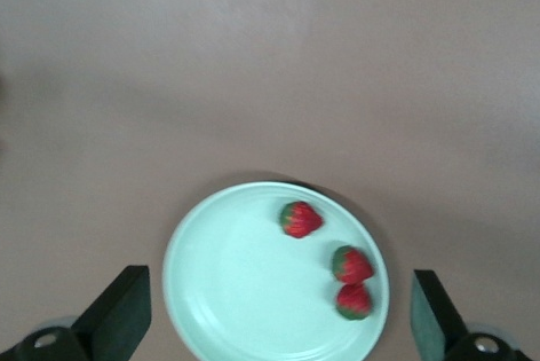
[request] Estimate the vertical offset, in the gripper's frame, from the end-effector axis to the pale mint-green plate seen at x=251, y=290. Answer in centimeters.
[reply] 11.3 cm down
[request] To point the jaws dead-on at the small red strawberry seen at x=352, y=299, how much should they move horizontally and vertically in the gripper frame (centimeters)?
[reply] 4.7 cm right, 10.3 cm down
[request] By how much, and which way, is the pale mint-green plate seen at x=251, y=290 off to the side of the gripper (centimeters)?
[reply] 4.4 cm left
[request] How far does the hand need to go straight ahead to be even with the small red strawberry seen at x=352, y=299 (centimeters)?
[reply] approximately 20.4 cm
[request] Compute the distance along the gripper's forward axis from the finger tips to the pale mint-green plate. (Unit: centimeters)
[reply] approximately 24.1 cm
